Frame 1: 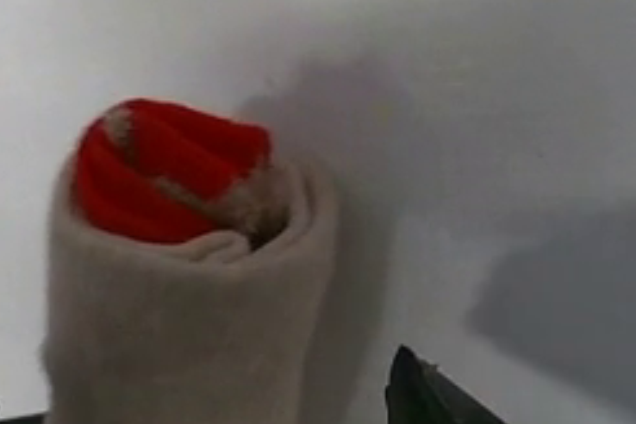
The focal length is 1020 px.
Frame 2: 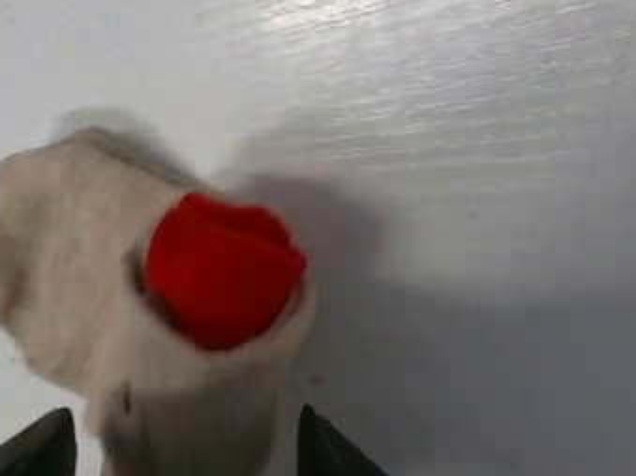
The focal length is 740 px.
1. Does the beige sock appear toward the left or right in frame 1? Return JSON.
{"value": "left"}
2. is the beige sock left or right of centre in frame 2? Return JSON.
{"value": "left"}
